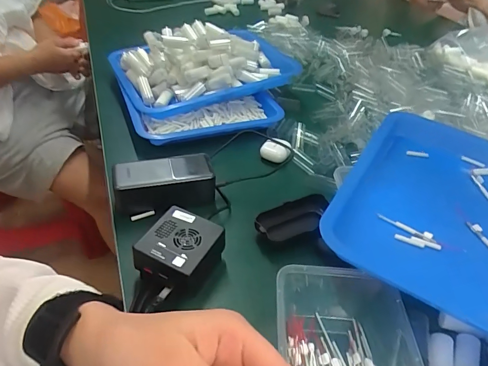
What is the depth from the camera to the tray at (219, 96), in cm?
71.4
